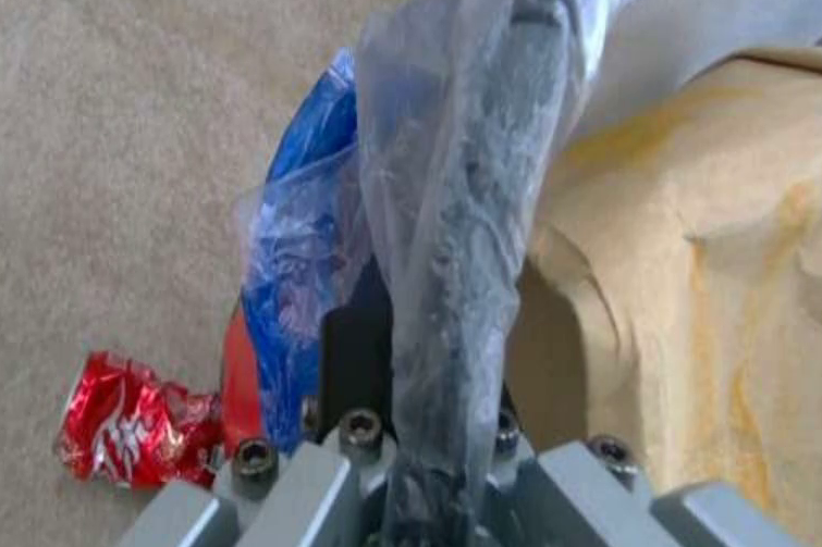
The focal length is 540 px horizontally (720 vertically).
Question: What distance separates the crushed red soda can at <135, 427> from the camera (mm)?
Answer: I'd estimate 339 millimeters.

Question: how long the crushed red soda can at <135, 427> is (mm)?
Answer: That's around 93 millimeters.

